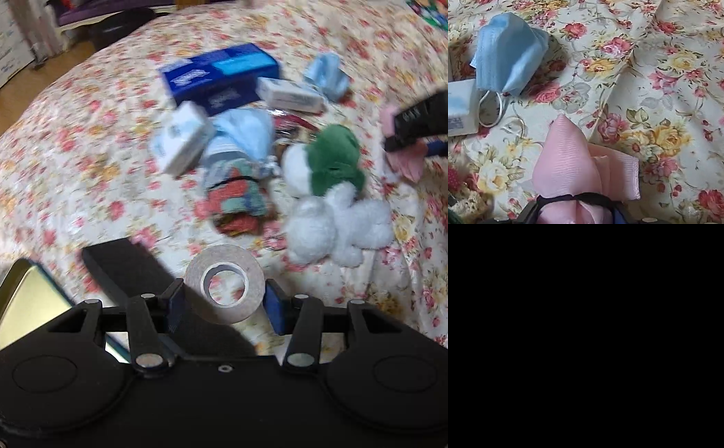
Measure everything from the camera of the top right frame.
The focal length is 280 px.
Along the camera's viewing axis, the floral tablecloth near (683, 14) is 11.7 inches out.
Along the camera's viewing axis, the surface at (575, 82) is 9.5 inches out.
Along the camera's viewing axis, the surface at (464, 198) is 7.4 inches out.
